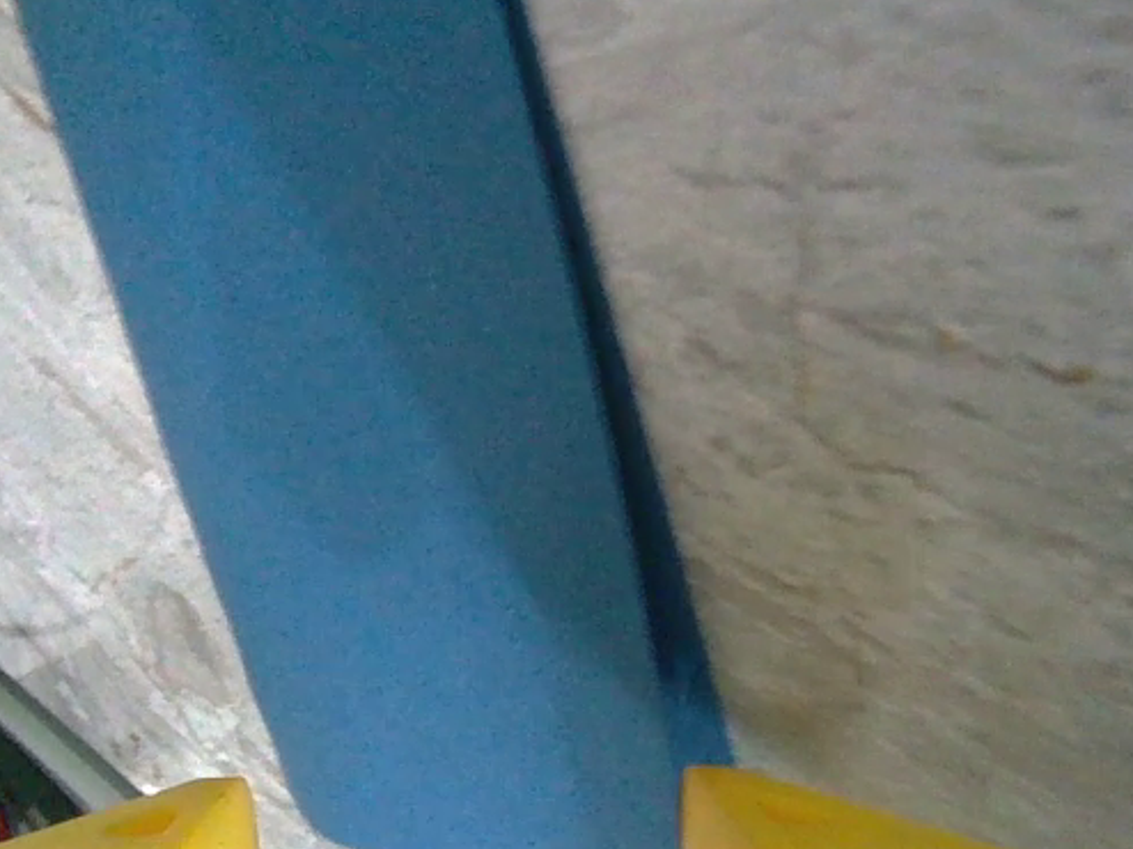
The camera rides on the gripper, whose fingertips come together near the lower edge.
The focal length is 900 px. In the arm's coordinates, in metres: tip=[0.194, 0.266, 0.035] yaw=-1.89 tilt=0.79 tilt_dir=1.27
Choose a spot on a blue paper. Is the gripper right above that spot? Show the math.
Blue paper: at (374, 432)
Going straight down, the gripper lands at: (583, 722)
Gap right in the picture: about -0.033 m
Gap up in the picture: about 0.028 m
Picture right, in the arm's axes = (cos(yaw), sin(yaw)) = (cos(-1.89), sin(-1.89)) = (-0.314, -0.949)
Picture up, in the arm's axes = (-sin(yaw), cos(yaw)) = (0.949, -0.314)
Move = gap right * picture right + gap up * picture up = -0.033 * (-0.314, -0.949) + 0.028 * (0.949, -0.314) = (0.037, 0.023) m
Target = tip + move = (0.194, 0.266) + (0.037, 0.023) = (0.231, 0.289) m
Distance to move = sqrt(0.037^2 + 0.023^2) = 0.044 m
Lined up (within 0.02 m)? 0.044 >= 0.02, so no
